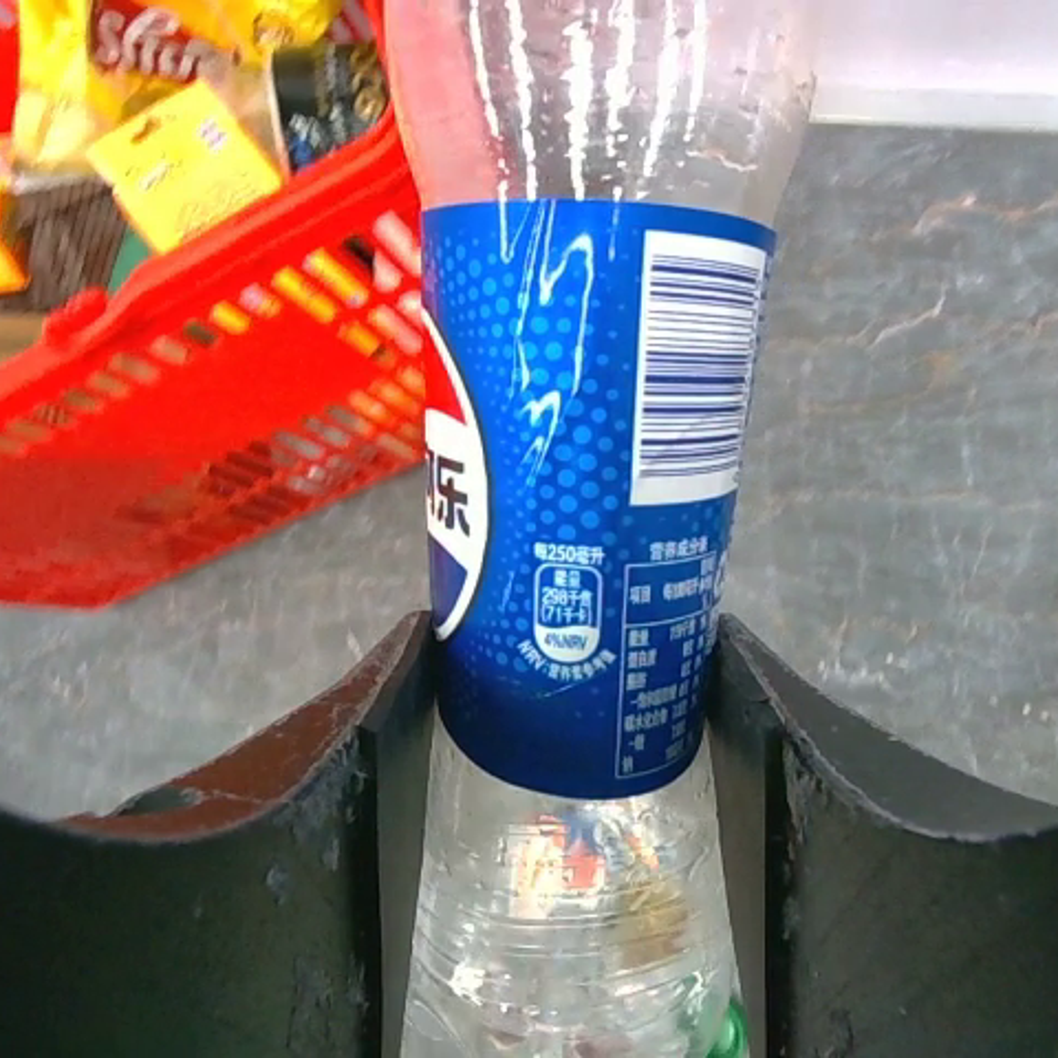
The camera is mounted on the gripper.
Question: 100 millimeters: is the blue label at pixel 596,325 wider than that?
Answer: no

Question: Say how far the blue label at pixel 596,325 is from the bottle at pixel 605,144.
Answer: 20 millimeters

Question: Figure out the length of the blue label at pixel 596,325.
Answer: 79 millimeters

